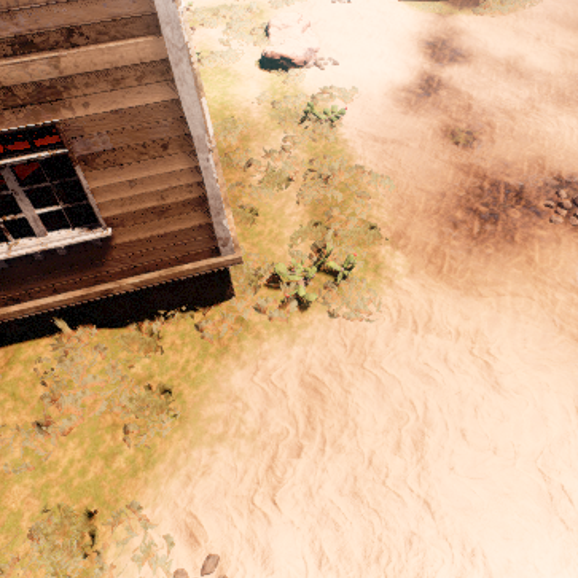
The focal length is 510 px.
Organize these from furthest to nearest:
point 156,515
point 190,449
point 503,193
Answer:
1. point 503,193
2. point 190,449
3. point 156,515

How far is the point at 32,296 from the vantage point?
6.54m

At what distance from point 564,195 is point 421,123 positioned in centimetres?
328

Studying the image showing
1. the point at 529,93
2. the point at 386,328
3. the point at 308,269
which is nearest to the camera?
the point at 386,328

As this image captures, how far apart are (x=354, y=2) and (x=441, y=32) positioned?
12.1 ft

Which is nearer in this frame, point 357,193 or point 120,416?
point 120,416

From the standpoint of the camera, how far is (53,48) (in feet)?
14.4

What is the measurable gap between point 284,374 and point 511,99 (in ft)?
26.4

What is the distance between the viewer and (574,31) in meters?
12.1

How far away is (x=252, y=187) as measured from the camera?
915 centimetres

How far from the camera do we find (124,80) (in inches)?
186

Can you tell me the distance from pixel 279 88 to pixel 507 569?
33.2 ft

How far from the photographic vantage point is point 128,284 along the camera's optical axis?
661 centimetres

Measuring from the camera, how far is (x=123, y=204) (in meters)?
5.81

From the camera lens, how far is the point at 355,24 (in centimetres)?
1377

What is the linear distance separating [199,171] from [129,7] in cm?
190

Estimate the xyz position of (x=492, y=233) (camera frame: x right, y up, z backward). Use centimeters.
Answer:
(326, 93, -793)

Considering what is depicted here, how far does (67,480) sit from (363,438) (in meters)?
3.28

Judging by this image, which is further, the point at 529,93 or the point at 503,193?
the point at 529,93

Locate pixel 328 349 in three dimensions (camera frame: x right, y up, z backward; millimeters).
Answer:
(539, -727, -6890)

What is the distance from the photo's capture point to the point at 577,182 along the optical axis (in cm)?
849

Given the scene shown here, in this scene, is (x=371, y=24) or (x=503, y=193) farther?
(x=371, y=24)

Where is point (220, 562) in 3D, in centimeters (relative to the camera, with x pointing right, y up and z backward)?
(-64, -257, -554)
